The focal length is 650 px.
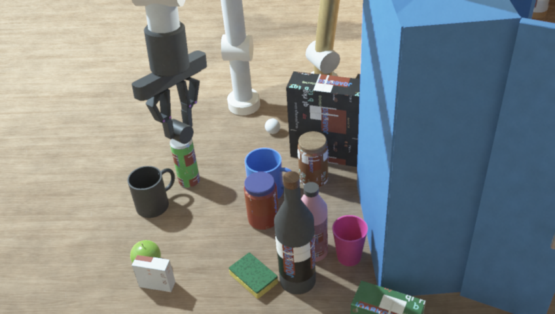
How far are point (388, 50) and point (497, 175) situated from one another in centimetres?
28.1

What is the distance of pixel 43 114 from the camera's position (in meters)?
1.84

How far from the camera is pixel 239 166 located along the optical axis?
1632mm

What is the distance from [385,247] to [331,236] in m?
0.25

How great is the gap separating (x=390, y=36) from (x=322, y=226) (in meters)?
0.48

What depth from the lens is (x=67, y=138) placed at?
1753mm

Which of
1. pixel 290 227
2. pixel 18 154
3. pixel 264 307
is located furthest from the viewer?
pixel 18 154

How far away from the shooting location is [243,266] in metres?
1.37

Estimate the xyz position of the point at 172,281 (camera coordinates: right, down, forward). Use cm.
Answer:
(-21.9, 26.0, 136.1)

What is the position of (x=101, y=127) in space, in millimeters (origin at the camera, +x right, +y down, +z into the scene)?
(-479, -79, 1778)

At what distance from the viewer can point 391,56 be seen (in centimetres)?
98.2

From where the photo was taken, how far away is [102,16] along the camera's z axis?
2.22 m

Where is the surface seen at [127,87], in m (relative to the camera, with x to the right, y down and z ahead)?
(-0.440, -0.204, 1.910)

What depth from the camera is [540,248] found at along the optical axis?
113.1 centimetres

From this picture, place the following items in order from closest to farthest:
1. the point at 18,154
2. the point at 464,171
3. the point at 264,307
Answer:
the point at 464,171 < the point at 264,307 < the point at 18,154

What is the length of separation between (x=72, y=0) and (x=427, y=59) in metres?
1.73

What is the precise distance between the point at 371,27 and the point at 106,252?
76.5 centimetres

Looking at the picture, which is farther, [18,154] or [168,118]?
[18,154]

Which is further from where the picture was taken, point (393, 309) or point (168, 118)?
point (393, 309)

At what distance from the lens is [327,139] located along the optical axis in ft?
5.15

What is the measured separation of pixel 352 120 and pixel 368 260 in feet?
1.07

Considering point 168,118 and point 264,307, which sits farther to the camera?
point 264,307

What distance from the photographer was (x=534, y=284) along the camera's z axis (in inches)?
47.00
